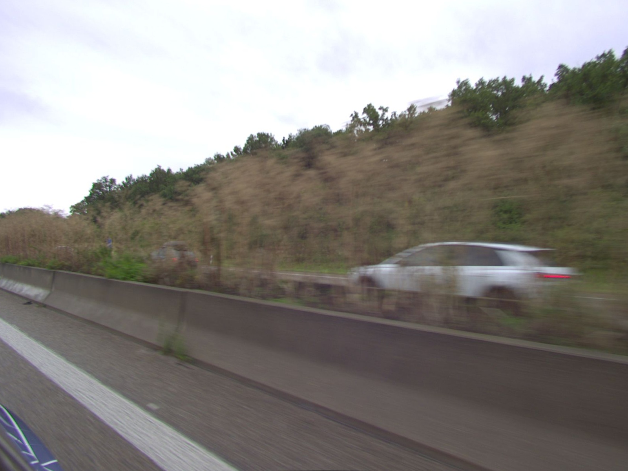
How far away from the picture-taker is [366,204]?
13.2 ft

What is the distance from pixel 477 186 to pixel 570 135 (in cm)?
79

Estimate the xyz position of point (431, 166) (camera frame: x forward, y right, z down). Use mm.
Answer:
(3409, 1046, -593)

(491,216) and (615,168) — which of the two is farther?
(491,216)

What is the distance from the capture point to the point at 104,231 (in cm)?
941

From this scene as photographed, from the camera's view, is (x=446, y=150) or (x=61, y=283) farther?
(x=61, y=283)

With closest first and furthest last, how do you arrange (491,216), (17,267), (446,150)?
(491,216)
(446,150)
(17,267)

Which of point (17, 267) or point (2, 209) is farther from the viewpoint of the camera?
point (2, 209)

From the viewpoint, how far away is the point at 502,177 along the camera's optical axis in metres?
3.26

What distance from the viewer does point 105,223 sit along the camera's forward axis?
33.7 feet

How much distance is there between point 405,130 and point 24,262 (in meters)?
14.2

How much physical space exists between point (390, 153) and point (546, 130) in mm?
1357

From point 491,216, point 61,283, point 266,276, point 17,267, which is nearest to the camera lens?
point 491,216

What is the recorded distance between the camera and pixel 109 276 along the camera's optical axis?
7.65 m

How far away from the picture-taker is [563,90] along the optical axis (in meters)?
2.85

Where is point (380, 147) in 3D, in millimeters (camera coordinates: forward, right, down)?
(4171, 718, -914)

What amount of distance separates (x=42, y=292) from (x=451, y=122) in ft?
34.1

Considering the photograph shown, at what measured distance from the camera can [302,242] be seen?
19.1ft

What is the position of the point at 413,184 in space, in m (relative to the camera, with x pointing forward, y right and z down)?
(3.84, 0.99, -0.49)

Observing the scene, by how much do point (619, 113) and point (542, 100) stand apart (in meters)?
0.63

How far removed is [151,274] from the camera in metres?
6.93

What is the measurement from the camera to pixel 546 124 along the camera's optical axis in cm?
280

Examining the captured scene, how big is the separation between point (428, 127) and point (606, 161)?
130cm
